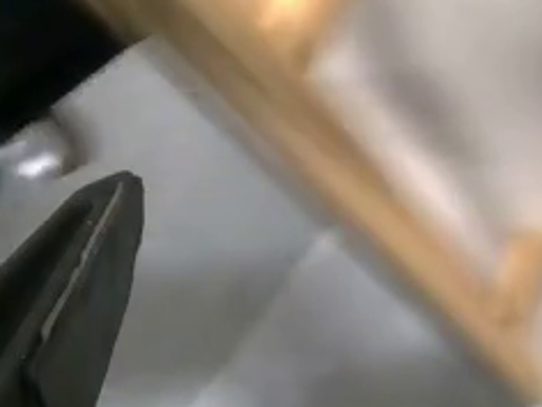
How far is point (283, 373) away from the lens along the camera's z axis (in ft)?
2.690

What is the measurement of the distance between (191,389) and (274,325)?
114 millimetres

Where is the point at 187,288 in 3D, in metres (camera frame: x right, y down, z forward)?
(-0.084, 0.090, 0.812)

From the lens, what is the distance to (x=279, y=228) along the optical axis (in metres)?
0.857

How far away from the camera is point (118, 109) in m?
0.708

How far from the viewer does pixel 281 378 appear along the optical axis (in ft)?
2.683

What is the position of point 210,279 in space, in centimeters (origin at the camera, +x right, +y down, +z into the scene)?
(-6.1, 8.1, 82.1)

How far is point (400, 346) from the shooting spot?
76.0 centimetres

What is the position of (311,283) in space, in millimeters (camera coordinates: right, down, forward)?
(49, 93, 867)

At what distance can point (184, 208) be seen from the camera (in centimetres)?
78.5

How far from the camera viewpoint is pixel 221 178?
2.614ft

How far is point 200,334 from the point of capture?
83.4cm

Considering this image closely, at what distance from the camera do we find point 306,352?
0.818 m
